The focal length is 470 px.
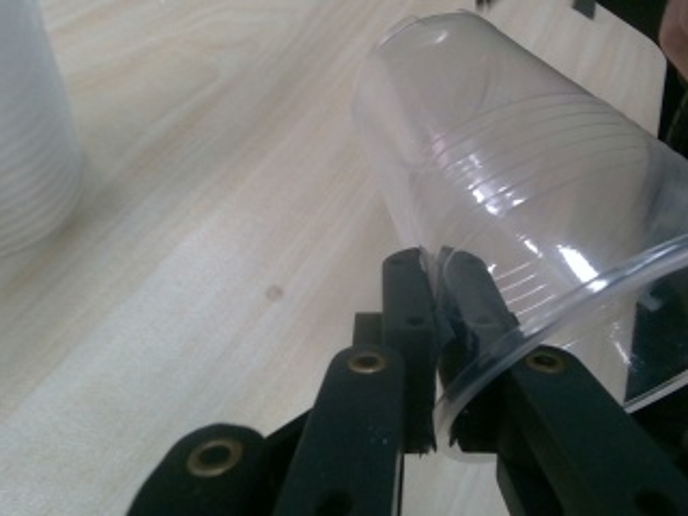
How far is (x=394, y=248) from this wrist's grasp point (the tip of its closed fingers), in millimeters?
90

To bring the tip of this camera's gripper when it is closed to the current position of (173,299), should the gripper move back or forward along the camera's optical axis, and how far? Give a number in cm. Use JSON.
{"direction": "forward", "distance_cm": 5.3}

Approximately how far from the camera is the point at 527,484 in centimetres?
6.7

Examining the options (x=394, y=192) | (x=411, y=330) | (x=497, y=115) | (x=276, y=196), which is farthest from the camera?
(x=276, y=196)

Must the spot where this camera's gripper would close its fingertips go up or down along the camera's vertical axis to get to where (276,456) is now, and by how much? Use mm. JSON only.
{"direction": "down", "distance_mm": 19}

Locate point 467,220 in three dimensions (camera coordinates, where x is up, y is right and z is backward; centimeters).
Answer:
(0.8, 2.5, -9.2)

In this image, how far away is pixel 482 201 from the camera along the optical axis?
0.298 feet

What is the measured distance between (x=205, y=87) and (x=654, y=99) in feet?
1.08

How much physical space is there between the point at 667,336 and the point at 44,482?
180mm

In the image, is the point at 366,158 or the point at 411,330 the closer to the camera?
the point at 411,330

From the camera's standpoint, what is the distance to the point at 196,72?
0.717ft

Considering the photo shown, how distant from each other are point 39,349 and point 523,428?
14.2 cm

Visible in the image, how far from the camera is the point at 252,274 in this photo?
17.8 centimetres

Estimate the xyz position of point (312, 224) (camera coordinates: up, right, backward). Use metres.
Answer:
(0.014, -0.012, -0.196)

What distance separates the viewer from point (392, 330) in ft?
0.26

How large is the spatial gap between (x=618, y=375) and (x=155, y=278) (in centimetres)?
15.6

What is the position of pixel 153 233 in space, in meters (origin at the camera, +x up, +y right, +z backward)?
(0.009, -0.068, -0.175)

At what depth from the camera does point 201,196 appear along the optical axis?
188mm

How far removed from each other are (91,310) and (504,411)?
0.443 feet

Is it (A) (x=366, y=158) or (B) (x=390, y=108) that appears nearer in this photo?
(B) (x=390, y=108)

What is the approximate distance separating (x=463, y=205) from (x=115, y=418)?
0.391ft

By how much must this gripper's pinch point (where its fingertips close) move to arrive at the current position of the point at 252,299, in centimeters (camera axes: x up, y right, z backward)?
(-0.8, -5.2, -6.0)

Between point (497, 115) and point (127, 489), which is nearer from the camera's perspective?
point (497, 115)

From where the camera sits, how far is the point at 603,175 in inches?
3.23

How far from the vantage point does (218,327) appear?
16.4 centimetres

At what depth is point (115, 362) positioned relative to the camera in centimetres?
15.1

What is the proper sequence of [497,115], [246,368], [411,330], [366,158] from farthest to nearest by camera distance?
[366,158] → [246,368] → [497,115] → [411,330]
